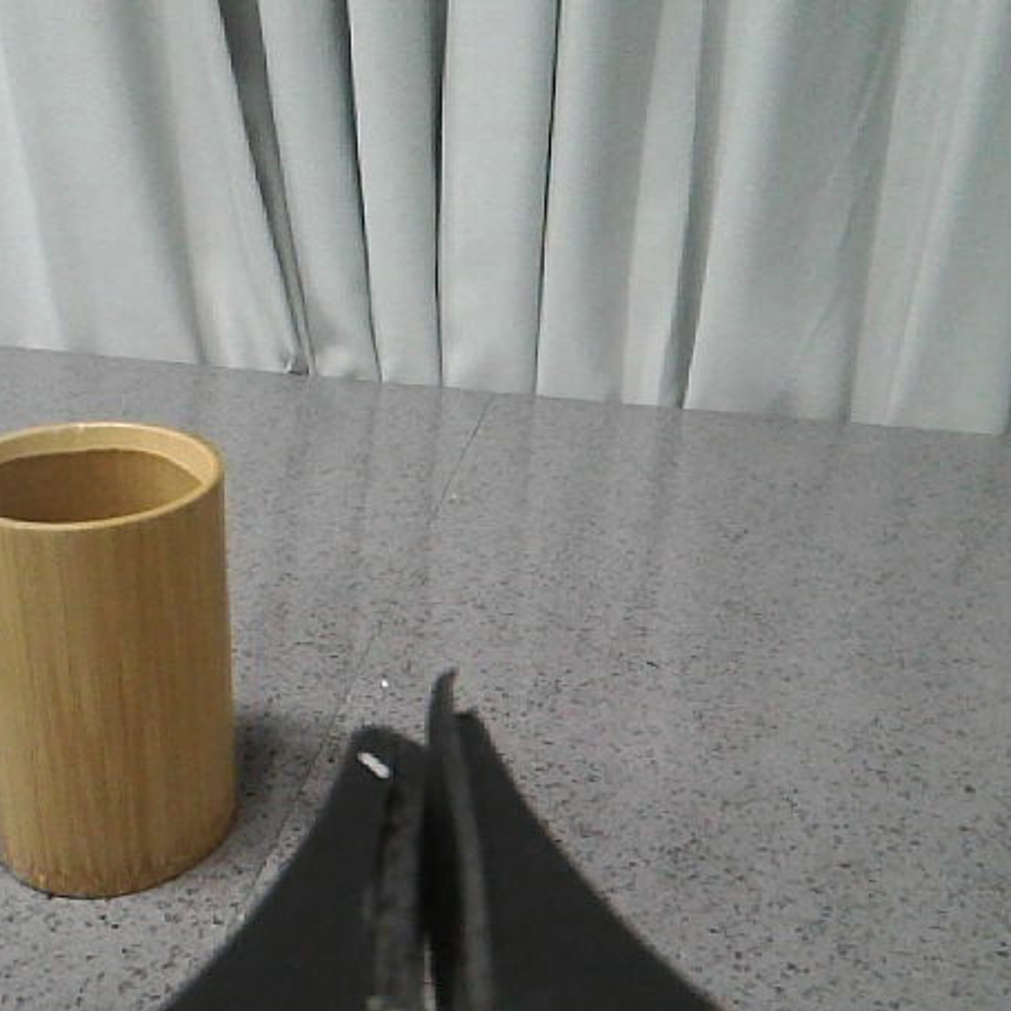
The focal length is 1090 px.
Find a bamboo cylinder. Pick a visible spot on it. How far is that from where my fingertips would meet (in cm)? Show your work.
Where the fingertips would meet: pixel (427, 807), depth ≈ 11.7 cm
Bamboo cylinder: pixel (83, 732), depth ≈ 32.0 cm
Ahead = object depth − fingertip depth = 32.0 − 11.7 = 20.3 cm
Right of the fingertips ≈ -9.5 cm
Down from the fingertips ≈ 3.4 cm
Straight-line distance = √(ahead² + right² + down²) = √(20.3² + (-9.5)² + 3.4²) = 22.7 cm
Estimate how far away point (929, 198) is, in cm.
71.2
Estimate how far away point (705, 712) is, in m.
0.446
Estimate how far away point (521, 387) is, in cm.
81.9
